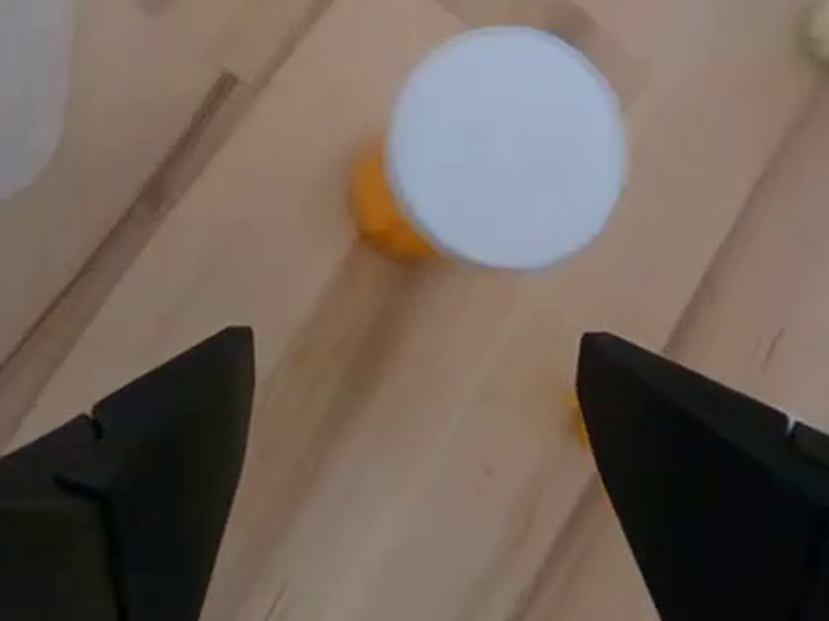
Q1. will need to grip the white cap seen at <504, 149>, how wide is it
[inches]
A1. 1.8

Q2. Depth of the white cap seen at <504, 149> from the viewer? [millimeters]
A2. 123

